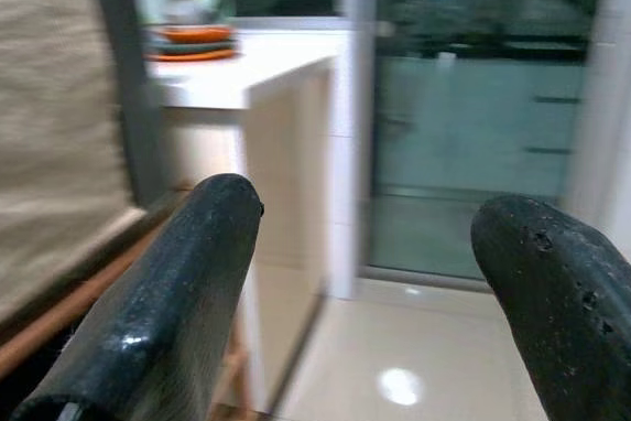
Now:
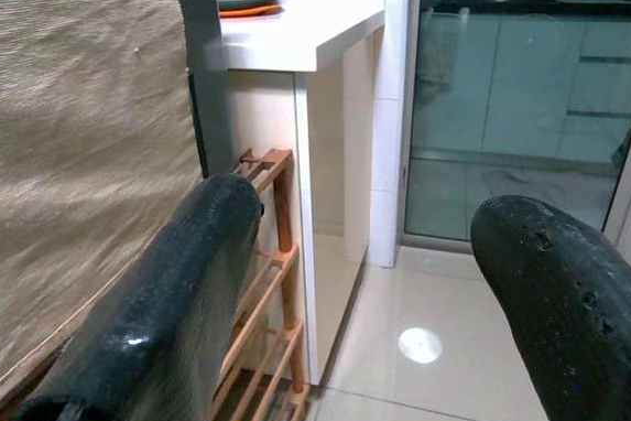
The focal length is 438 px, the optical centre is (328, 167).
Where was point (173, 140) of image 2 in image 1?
[96, 167]
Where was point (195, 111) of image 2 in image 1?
[125, 142]
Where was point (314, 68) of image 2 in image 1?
[246, 106]
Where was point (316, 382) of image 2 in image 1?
[265, 411]
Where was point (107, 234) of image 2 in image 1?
[23, 244]
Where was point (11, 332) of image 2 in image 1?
out of view
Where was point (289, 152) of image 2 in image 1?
hidden
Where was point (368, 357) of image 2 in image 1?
[322, 387]
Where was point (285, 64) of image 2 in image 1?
[222, 103]
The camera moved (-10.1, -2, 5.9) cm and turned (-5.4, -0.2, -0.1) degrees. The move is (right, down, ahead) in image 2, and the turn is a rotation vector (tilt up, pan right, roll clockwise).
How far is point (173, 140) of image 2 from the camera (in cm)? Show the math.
Same point in image 1: (96, 167)
Lens distortion: small
Without the rotation = (96, 167) rotated by (5.4, 0.2, 0.1) degrees = (97, 125)
Disparity in x = 97 − 173 = -76 px
Pixels from centre = 97 − 328 = -231 px
Depth = (focal length × move right − pixels from centre × move ahead) ÷ disparity = (438 × (-10.1) − (-231) × 5.9) ÷ (-76) = (-4423.8 − (-1362.9)) ÷ (-76) = -3060.9 ÷ (-76) = 40.3 cm
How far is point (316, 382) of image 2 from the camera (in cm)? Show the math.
Same point in image 1: (265, 411)
Lens distortion: small
Without the rotation = (265, 411) rotated by (5.4, 0.2, 0.1) degrees = (269, 359)
Disparity in x = 269 − 316 = -47 px
Pixels from centre = 269 − 328 = -59 px
Depth = (focal length × move right − pixels from centre × move ahead) ÷ disparity = (438 × (-10.1) − (-59) × 5.9) ÷ (-47) = (-4423.8 − (-348.1)) ÷ (-47) = -4075.7 ÷ (-47) = 86.7 cm
